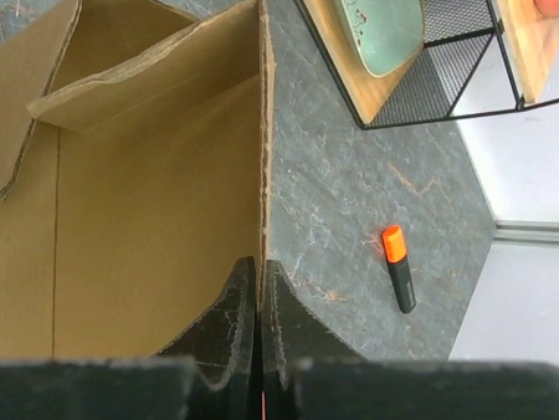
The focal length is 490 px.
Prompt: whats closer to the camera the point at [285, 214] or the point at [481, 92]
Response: The point at [285, 214].

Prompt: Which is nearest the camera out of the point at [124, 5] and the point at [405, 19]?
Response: The point at [124, 5].

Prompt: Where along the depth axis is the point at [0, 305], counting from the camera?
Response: 26.0 centimetres.

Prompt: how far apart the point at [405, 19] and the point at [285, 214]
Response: 24.4 centimetres.

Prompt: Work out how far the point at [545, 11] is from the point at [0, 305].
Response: 43.9 centimetres.

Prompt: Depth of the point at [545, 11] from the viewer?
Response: 38.6 centimetres.

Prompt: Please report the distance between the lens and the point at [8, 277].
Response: 26.2 centimetres.

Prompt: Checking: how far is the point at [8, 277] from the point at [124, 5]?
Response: 19.6 centimetres.

